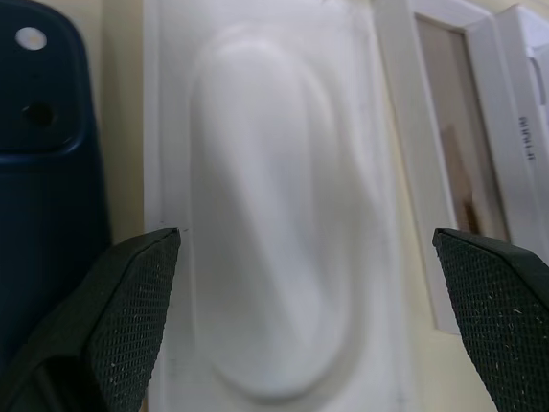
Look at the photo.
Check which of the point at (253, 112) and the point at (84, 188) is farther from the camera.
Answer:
point at (253, 112)
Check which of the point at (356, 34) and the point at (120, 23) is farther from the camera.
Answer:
point at (356, 34)
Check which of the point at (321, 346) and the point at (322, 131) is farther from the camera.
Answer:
point at (322, 131)
